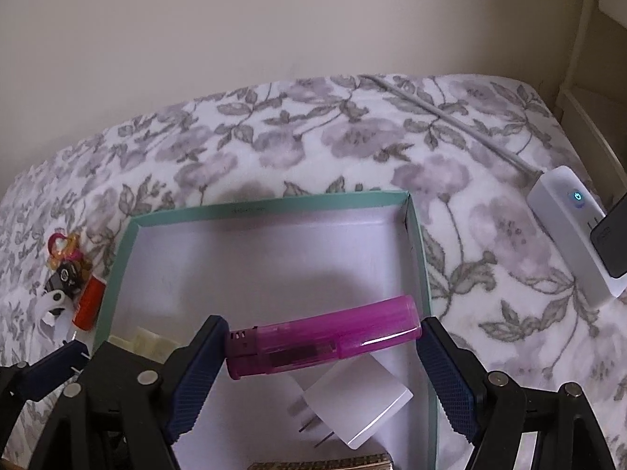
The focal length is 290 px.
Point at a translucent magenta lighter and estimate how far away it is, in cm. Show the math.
Pixel: (324, 342)
Endpoints: (317, 315), (327, 363)
Size in the image = sqrt((327 - 317)^2 + (363 - 315)^2) = 49 px
Physical size ≈ 2.0 cm
Distance from the camera = focal length * physical size / size in the image = 290 * 2.0 / 49 = 11.8 cm
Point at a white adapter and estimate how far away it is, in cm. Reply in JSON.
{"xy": [357, 403], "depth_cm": 12.6}
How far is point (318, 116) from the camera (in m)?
0.29
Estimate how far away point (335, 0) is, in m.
0.26
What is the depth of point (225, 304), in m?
0.19
